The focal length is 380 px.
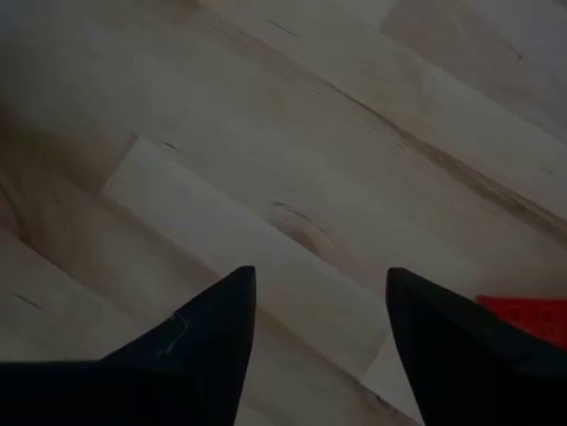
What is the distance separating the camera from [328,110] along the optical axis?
0.773 feet

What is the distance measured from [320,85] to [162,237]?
13.3 centimetres

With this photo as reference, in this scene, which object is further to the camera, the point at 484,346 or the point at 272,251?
the point at 272,251

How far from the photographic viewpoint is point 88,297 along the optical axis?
0.746ft

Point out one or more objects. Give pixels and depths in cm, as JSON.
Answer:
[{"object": "flat red studded plate", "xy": [549, 322], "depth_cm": 19.8}]

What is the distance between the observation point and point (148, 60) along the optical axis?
0.799 feet

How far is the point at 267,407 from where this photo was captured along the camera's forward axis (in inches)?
8.53

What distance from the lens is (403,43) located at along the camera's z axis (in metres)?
0.239

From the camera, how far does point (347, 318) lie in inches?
8.69

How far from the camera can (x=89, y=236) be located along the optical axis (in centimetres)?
23.2

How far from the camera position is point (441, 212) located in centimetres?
22.6

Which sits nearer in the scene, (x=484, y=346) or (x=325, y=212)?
(x=484, y=346)

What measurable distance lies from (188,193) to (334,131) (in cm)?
9.6

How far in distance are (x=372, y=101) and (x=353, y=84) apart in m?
0.016

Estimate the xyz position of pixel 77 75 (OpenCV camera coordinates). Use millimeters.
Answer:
(-131, -87, 244)

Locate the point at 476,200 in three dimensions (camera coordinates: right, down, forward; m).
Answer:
(0.115, -0.007, 0.226)
